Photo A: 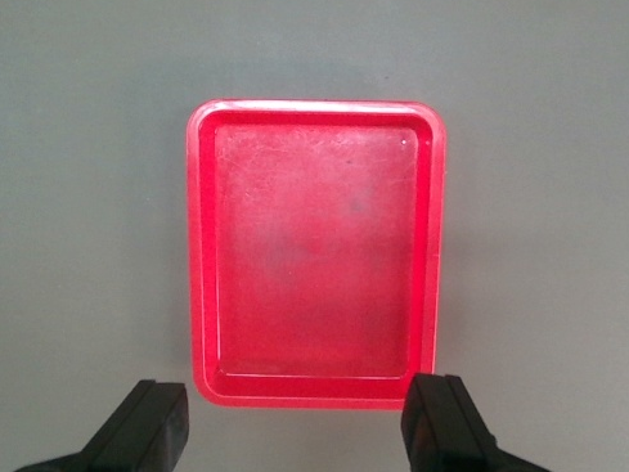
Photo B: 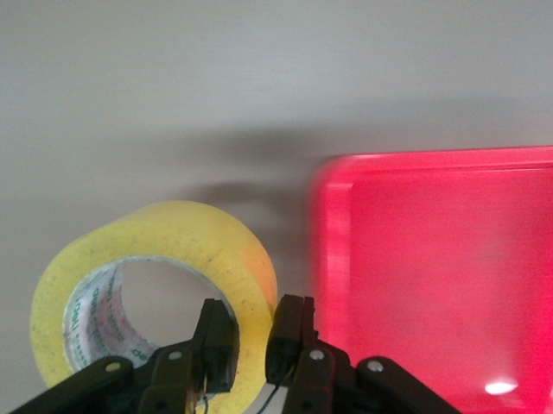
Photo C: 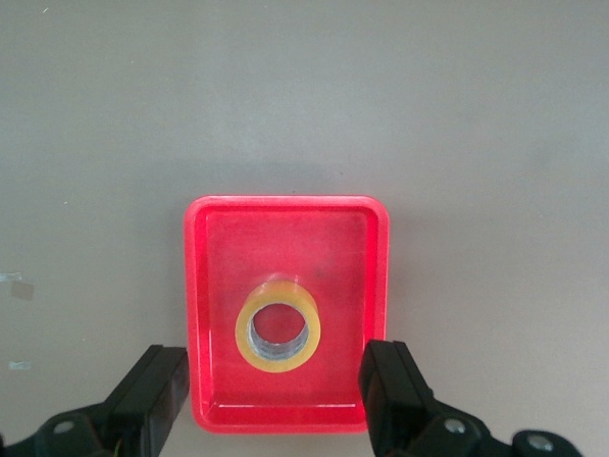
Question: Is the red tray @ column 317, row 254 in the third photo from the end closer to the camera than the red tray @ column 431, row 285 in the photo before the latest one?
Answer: No.

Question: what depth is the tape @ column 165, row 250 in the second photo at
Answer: 13.1 centimeters.

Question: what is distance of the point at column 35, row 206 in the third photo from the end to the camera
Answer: 56.0 centimeters.

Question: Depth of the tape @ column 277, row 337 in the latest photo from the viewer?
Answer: 56.1 centimeters.

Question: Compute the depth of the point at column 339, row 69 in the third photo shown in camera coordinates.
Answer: 51.0 centimeters.

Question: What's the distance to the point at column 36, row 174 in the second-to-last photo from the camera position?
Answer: 30.3 centimeters.

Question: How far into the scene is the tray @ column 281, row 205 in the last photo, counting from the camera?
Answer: 51.3 centimeters.

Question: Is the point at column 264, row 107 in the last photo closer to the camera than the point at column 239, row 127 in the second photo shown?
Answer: No.

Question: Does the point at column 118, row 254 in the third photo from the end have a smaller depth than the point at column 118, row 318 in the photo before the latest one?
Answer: No.

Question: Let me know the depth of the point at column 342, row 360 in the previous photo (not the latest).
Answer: 11.5 centimeters.

